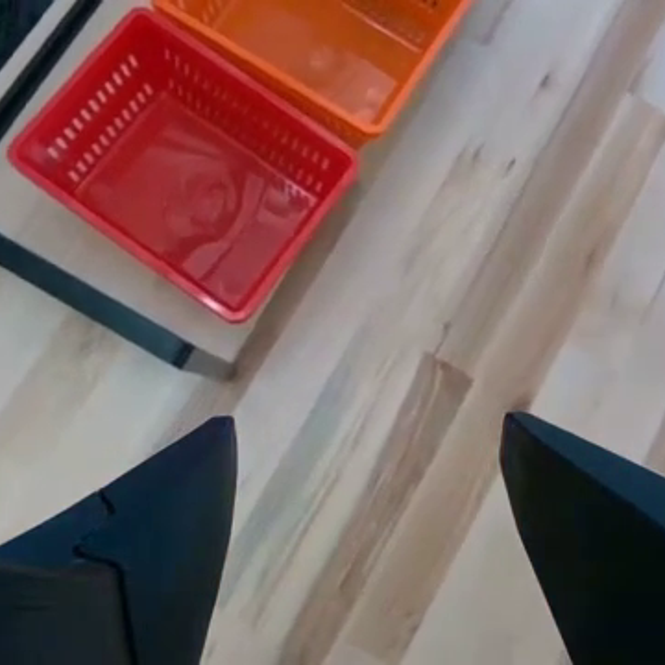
Horizontally, relative to the red basket near (167,148), is the orange basket near (338,52) left or right in the picture?
=> Right
If the gripper travels 20 cm the way it's pointing, do its fingertips stop short of the point level with the orange basket near (338,52)? Write 1 for yes and 0 for no.
=> 1
After a forward step of 22 cm, would the gripper's fingertips sit short of the red basket near (167,148)? Write 1 for yes and 0 for no.
=> 1
